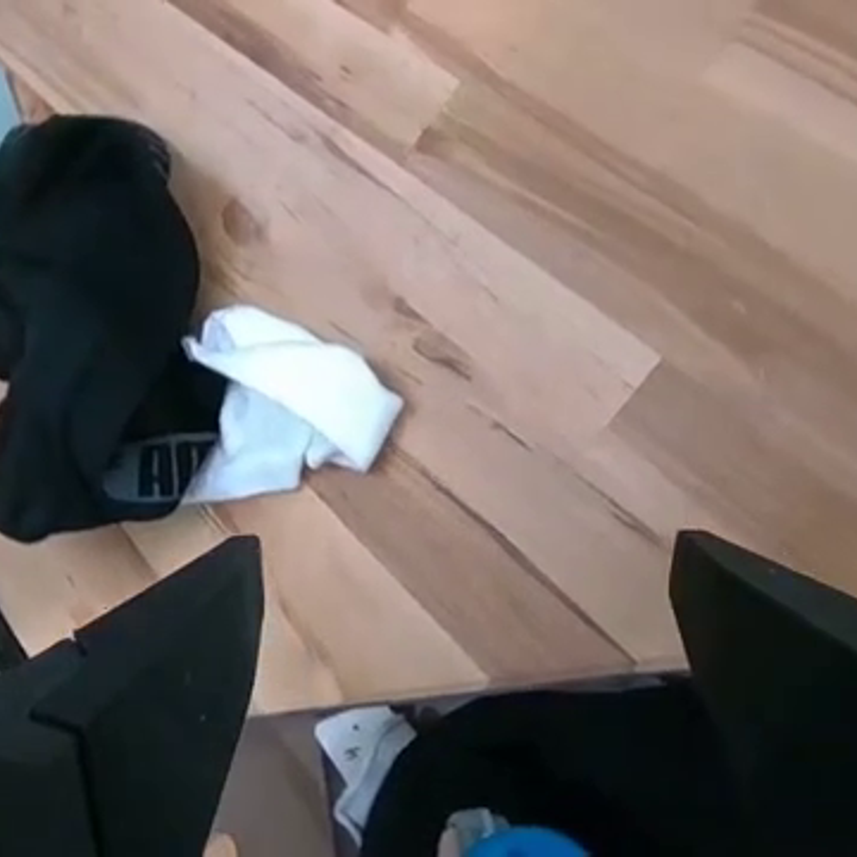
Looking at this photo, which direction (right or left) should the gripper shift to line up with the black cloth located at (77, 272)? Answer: Left.
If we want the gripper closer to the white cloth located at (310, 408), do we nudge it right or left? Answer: Left.
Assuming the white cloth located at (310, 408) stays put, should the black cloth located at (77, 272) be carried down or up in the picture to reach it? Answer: Down.
